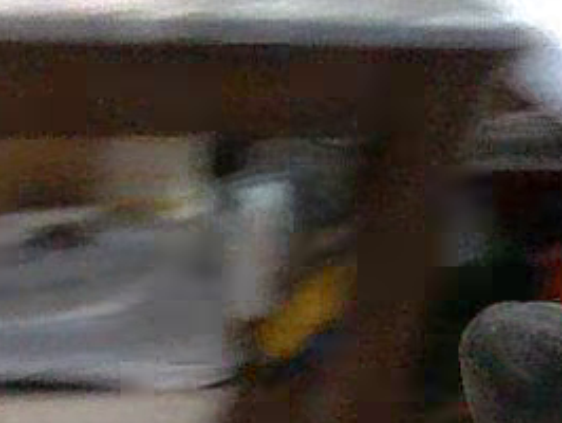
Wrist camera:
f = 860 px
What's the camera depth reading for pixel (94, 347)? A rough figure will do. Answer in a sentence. Pixel (94, 347) appears at a camera distance of 36 inches.
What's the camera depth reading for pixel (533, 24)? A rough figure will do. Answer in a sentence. Pixel (533, 24) appears at a camera distance of 23 inches.
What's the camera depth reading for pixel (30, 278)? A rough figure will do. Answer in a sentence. Pixel (30, 278) appears at a camera distance of 39 inches.
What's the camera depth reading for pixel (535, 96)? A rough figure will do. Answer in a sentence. Pixel (535, 96) appears at a camera distance of 23 inches.
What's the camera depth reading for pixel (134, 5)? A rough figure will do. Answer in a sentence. Pixel (134, 5) appears at a camera distance of 21 inches.
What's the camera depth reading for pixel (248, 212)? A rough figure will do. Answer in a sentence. Pixel (248, 212) appears at a camera distance of 45 inches.
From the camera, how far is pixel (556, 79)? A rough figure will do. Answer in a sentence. Pixel (556, 79) appears at a camera distance of 22 inches.
